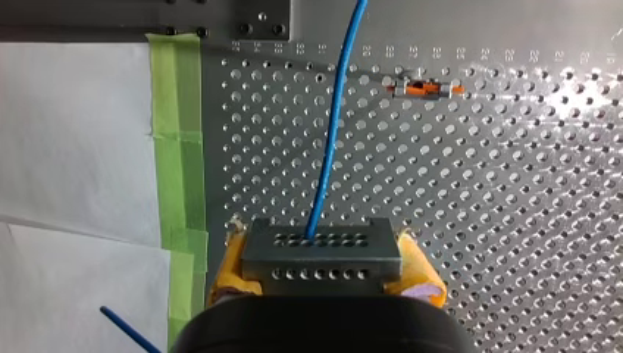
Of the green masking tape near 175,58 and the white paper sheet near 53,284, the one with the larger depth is the white paper sheet.
